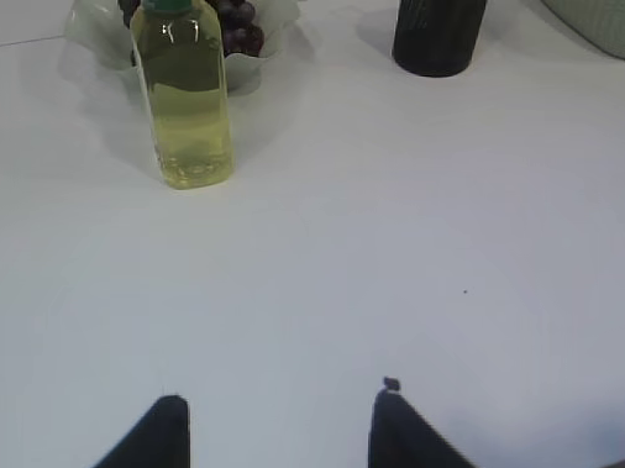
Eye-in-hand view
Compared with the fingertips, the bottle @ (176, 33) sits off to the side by 6.6 cm to the left.
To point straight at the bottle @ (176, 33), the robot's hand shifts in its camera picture up.
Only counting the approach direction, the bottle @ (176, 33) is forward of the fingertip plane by 33.6 cm.
